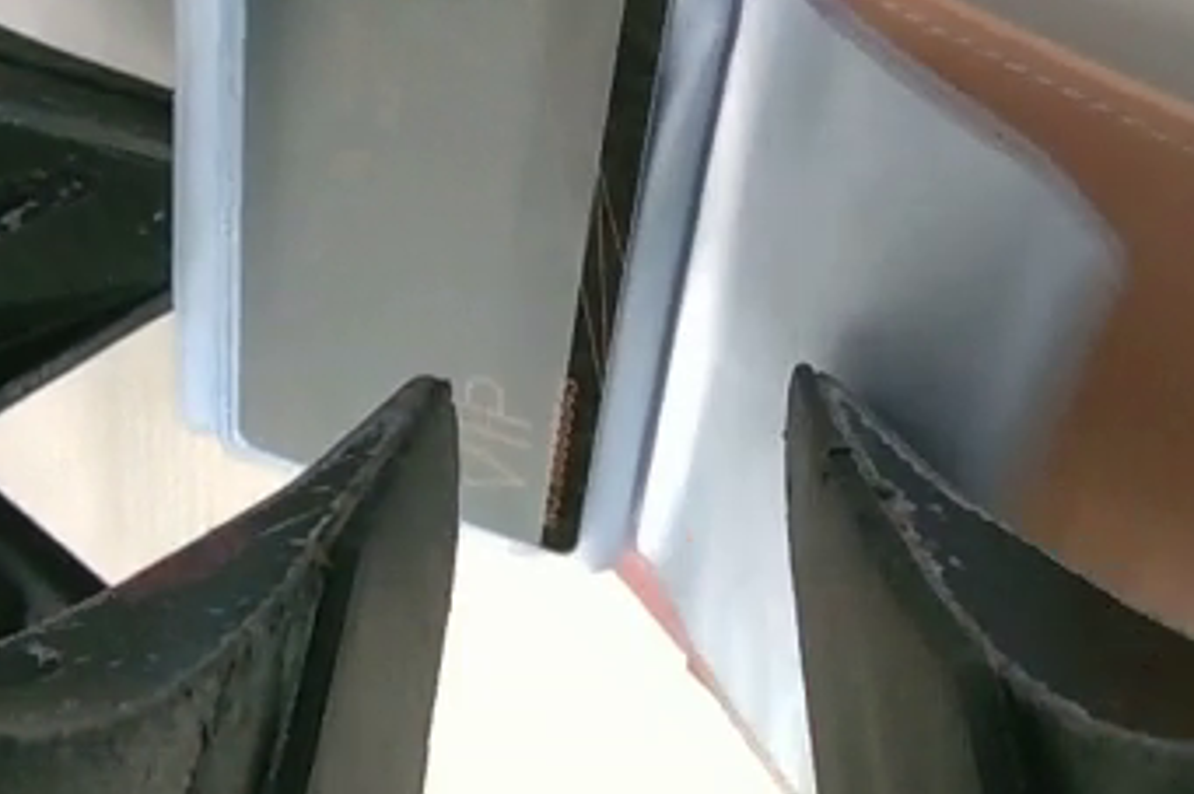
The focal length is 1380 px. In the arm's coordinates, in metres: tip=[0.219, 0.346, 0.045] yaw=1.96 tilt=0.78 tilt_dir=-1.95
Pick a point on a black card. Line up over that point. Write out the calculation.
Black card: at (611, 225)
Spot straight below the gripper: (733, 331)
Gap right in the image ≈ -0.016 m
Gap up in the image ≈ 0.012 m
Image right, in the arm's axes = (cos(yaw), sin(yaw)) = (cos(1.96), sin(1.96)) = (-0.379, 0.925)
Image up, in the arm's axes = (-sin(yaw), cos(yaw)) = (-0.925, -0.379)
Move = gap right * image right + gap up * image up = -0.016 * (-0.379, 0.925) + 0.012 * (-0.925, -0.379) = (-0.005, -0.019) m
New position = tip + move = (0.219, 0.346) + (-0.005, -0.019) = (0.214, 0.327) m
Length of the move = sqrt((-0.005)^2 + (-0.019)^2) = 0.01965 m
Already lined up (within 0.02 m)? 0.01965 < 0.02, so yes
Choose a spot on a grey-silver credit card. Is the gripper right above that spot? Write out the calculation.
Grey-silver credit card: at (397, 190)
Spot straight below the gripper: (733, 331)
Gap right in the image ≈ -0.045 m
Gap up in the image ≈ 0.012 m
Image right, in the arm's axes = (cos(yaw), sin(yaw)) = (cos(1.96), sin(1.96)) = (-0.379, 0.925)
Image up, in the arm's axes = (-sin(yaw), cos(yaw)) = (-0.925, -0.379)
Move = gap right * image right + gap up * image up = -0.045 * (-0.379, 0.925) + 0.012 * (-0.925, -0.379) = (0.006, -0.046) m
New position = tip + move = (0.219, 0.346) + (0.006, -0.046) = (0.225, 0.300) m
Length of the move = sqrt(0.006^2 + (-0.046)^2) = 0.046 m
Lined up (within 0.02 m)? 0.046 >= 0.02, so no
